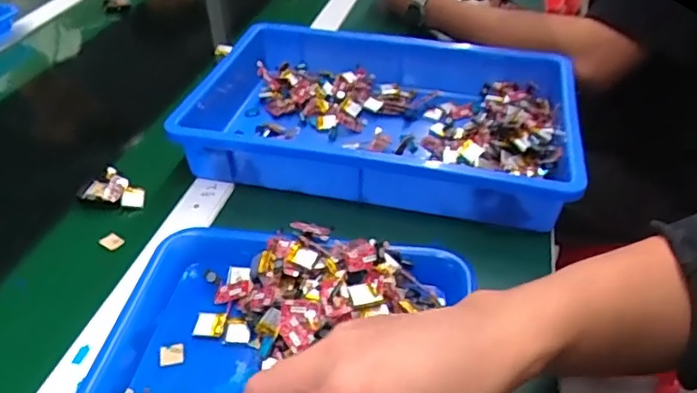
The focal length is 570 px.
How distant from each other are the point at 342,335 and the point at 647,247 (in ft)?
0.756

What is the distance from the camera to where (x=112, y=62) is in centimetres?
158.5

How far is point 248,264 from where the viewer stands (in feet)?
1.528

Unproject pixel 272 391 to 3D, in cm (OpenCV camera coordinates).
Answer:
(-3.7, 9.5, 28.0)

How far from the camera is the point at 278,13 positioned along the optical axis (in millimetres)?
1059

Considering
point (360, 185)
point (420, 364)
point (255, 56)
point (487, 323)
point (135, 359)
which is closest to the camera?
point (420, 364)

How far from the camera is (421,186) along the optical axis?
493mm

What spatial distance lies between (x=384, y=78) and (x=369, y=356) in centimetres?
46.4

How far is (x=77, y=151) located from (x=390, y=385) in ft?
4.197

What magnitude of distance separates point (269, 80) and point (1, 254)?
1.125 metres

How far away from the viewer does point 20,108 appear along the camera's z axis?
1.240 metres

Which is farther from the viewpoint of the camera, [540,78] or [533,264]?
[540,78]

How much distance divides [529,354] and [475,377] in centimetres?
3.4

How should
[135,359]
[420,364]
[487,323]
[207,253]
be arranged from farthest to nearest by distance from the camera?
[207,253]
[135,359]
[487,323]
[420,364]

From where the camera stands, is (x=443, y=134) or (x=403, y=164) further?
(x=443, y=134)

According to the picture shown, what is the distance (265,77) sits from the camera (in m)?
0.657

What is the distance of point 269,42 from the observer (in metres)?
0.664

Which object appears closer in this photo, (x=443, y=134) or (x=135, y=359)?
(x=135, y=359)

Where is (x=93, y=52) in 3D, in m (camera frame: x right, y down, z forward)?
(-0.698, -0.394, 1.568)

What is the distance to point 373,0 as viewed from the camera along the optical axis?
882 millimetres

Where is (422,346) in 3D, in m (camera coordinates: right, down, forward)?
(0.035, 0.071, 0.270)

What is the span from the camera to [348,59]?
0.674 meters

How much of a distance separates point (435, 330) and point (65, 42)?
1325mm
